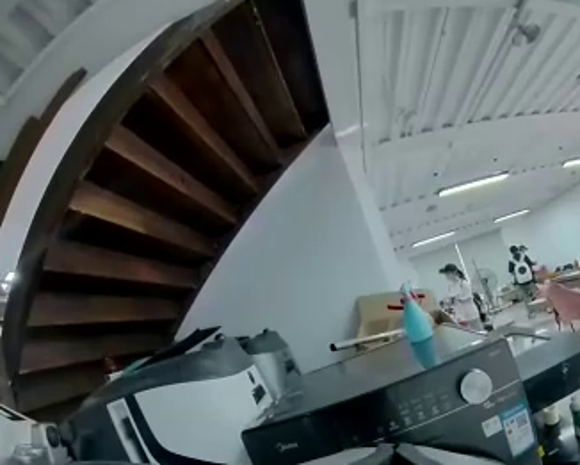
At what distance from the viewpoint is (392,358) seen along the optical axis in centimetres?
61.5

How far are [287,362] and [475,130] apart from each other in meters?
3.185

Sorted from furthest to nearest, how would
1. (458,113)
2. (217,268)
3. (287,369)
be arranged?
(458,113) > (217,268) > (287,369)

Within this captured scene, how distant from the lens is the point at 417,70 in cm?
195.8

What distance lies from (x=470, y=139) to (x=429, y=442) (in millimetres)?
3570

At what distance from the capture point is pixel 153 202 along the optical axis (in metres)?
1.586

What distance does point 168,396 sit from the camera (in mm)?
682

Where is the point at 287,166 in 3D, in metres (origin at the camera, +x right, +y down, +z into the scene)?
(-0.030, -0.503, 2.200)

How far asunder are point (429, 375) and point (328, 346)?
1510 millimetres

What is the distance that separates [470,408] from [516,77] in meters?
3.042

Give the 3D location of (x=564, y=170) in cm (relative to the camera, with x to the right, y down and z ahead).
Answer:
(506.8, -170.6, 362.2)

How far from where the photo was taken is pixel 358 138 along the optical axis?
90.41 inches

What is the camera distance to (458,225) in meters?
4.852

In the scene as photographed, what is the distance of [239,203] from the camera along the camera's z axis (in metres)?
2.214

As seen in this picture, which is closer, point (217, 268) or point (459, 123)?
point (217, 268)

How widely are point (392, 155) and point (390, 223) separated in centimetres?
238.3

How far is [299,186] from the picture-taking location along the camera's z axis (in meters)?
2.189

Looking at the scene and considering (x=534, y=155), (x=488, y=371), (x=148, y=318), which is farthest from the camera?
(x=534, y=155)

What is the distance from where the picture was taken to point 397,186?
3.832 metres

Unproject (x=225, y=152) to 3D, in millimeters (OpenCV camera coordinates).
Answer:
(-396, -481, 1750)

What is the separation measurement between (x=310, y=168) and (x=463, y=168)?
2.791m

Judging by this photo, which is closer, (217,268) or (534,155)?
(217,268)

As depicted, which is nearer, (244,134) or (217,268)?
(244,134)
